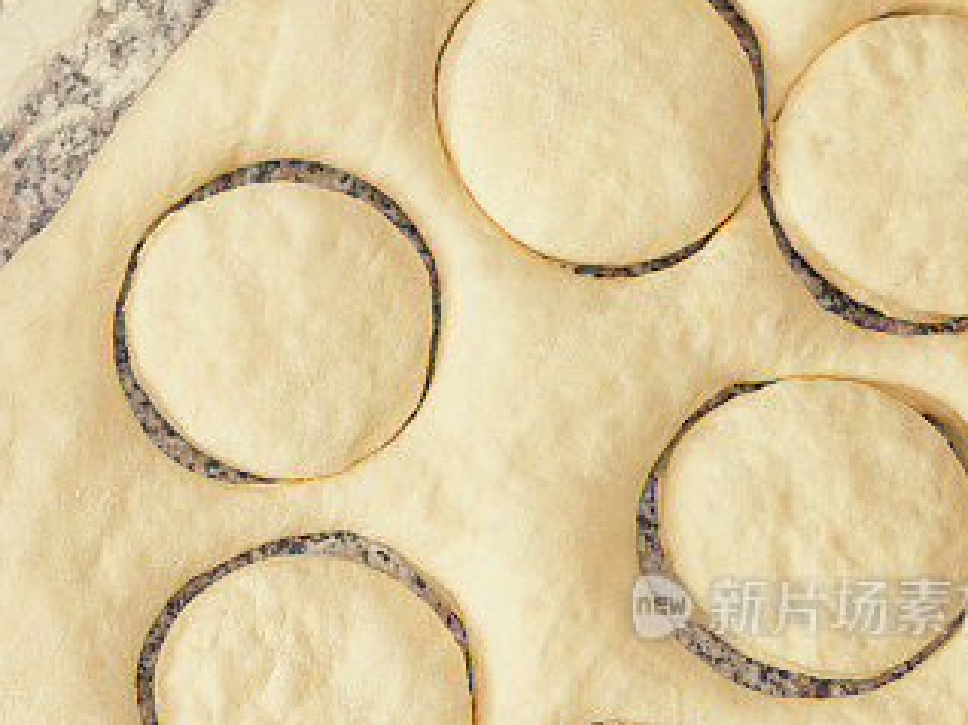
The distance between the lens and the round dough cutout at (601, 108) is 56.4 cm.
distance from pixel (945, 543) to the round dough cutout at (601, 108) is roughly 12.3 cm
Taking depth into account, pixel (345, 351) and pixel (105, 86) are 9.1 cm apart.
